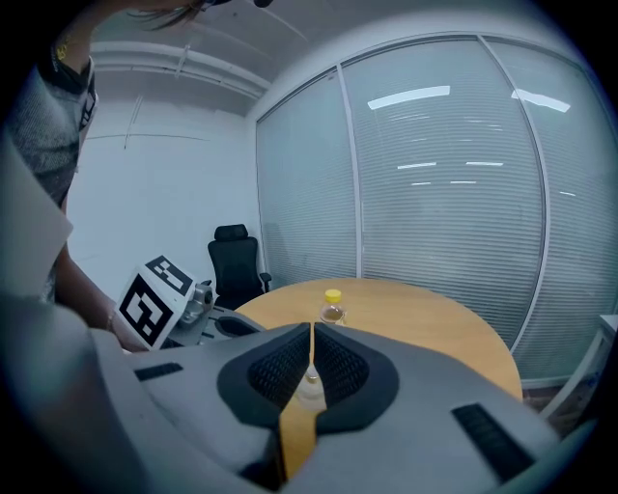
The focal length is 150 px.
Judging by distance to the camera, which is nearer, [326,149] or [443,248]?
[443,248]

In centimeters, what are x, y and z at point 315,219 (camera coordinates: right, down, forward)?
(3.5, -23.0, 108.1)

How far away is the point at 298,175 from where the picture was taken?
3.624 feet

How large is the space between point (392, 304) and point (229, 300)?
138.6 centimetres

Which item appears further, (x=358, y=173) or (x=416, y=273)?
(x=358, y=173)

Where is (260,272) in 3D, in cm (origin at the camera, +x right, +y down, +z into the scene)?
(-59.1, 26.3, 165.4)

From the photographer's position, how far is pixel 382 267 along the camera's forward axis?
0.82 metres

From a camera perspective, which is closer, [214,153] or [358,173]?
[358,173]

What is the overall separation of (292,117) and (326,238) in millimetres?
1138

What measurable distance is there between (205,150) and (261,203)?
0.90m

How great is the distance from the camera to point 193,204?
122.2 centimetres

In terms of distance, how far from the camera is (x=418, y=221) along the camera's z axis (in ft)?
2.14

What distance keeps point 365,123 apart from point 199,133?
5.558ft

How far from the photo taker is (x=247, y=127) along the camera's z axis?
1452 mm

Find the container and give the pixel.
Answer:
[311,382]

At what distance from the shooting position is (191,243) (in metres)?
1.25

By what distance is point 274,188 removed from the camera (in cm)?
131.5

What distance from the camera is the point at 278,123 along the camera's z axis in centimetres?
114.0
